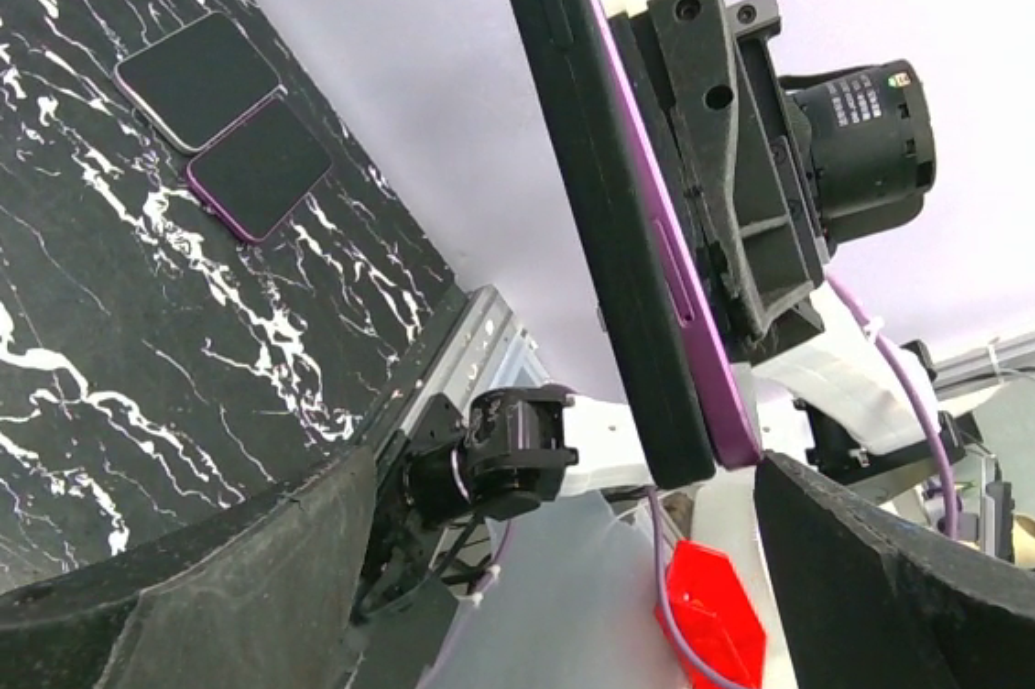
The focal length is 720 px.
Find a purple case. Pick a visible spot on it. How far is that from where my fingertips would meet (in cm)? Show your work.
Where the fingertips would meet: pixel (563, 465), depth ≈ 14.9 cm
Purple case: pixel (735, 435), depth ≈ 13.1 cm
Ahead = object depth - fingertip depth = 13.1 - 14.9 = -1.8 cm
Right of the fingertips ≈ 3.1 cm
Down from the fingertips ≈ -0.8 cm
Straight-line distance = √(ahead² + right² + down²) = √((-1.8)² + 3.1² + (-0.8)²) = 3.7 cm
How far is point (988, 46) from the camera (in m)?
0.570
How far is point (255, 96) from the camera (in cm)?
58.7
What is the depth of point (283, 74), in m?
0.632
